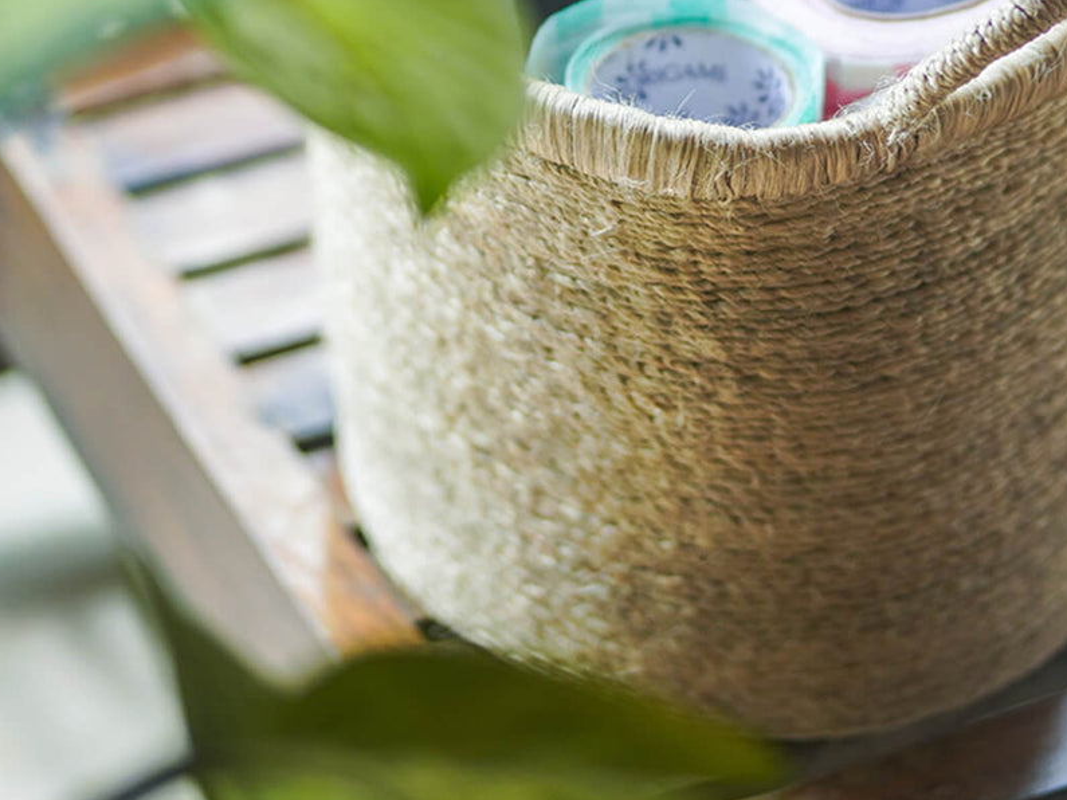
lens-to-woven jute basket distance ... 0.761 m
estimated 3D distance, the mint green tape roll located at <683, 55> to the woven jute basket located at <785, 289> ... 0.098 m
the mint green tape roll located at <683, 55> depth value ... 0.822 m
